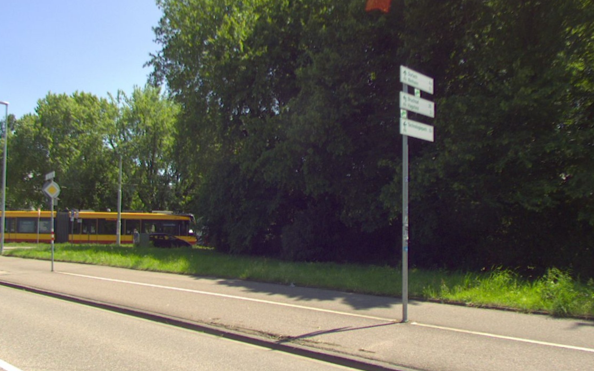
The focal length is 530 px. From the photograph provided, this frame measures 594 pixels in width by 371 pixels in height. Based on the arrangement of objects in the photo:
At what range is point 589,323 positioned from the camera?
831 cm

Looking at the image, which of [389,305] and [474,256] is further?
[474,256]

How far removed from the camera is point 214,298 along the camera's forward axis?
11062 mm

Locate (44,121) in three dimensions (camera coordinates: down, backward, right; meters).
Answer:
(-7.70, -64.02, -31.27)

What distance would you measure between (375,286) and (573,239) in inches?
322

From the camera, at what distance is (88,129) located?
71575 mm

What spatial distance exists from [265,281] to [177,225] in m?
39.6

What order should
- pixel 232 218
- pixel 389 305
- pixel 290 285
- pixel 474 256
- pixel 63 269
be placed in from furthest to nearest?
1. pixel 232 218
2. pixel 474 256
3. pixel 63 269
4. pixel 290 285
5. pixel 389 305

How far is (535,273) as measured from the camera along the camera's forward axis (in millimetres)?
18989

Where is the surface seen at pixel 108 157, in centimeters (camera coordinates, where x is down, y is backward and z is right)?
(-354, -6664, -2415)

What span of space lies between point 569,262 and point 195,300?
12.0m

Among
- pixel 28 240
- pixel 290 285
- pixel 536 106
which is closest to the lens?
pixel 290 285

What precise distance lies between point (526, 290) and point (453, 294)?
1359 millimetres

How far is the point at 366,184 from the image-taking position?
20719 mm

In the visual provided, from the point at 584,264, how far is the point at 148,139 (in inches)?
2054

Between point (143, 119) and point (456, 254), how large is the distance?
178 ft

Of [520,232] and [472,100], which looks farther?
[520,232]

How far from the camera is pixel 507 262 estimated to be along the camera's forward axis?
19.6 meters

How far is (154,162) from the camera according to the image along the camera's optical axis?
68.0 meters

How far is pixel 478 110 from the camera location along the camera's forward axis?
15577 millimetres

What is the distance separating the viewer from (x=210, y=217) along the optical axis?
30461 mm

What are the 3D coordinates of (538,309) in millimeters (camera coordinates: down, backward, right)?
(2063, -9217, 4074)

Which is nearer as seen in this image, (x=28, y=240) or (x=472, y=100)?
(x=472, y=100)
